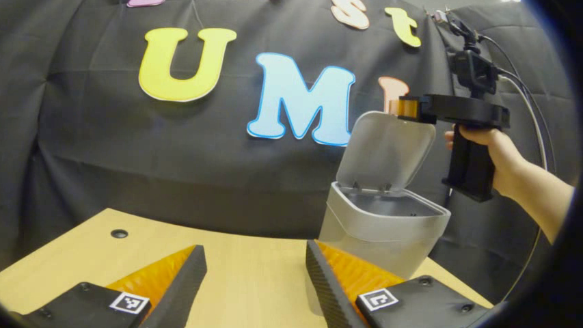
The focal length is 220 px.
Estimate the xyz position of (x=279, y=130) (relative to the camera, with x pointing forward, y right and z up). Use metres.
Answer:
(0.693, -0.038, 0.121)

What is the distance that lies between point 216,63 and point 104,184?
0.652m

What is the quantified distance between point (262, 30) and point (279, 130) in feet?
1.402

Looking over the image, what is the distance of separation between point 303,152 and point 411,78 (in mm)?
639

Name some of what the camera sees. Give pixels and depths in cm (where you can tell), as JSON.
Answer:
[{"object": "wooden table", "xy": [248, 322]}, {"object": "grey desktop bin", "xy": [381, 230], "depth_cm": 31.6}, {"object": "cable", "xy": [530, 95]}]

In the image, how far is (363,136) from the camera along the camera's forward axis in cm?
43.2

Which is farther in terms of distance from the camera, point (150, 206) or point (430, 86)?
point (430, 86)

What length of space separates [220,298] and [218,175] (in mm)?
428

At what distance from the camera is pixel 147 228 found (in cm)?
60.5

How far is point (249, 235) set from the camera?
2.407ft

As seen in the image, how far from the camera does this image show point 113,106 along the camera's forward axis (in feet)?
1.818

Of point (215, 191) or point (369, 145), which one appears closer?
point (369, 145)

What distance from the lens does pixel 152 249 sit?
1.652ft

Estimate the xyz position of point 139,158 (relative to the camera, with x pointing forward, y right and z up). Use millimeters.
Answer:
(603, -506, 16)

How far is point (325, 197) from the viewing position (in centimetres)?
75.2

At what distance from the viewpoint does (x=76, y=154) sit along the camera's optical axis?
20.99 inches

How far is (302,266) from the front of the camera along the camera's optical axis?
1.971 ft

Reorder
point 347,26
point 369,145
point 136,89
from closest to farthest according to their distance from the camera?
point 369,145 → point 136,89 → point 347,26
